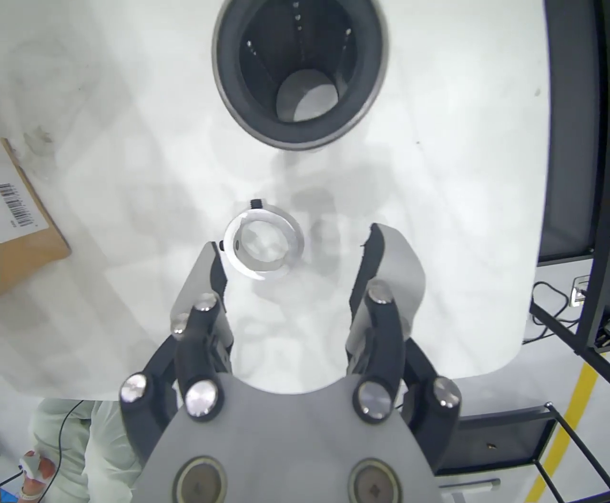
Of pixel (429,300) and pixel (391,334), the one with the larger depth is pixel (429,300).
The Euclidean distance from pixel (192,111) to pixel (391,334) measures sixteen centimetres.
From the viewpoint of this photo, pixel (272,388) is twenty-one centimetres away.
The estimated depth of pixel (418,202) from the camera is fourteen centimetres.
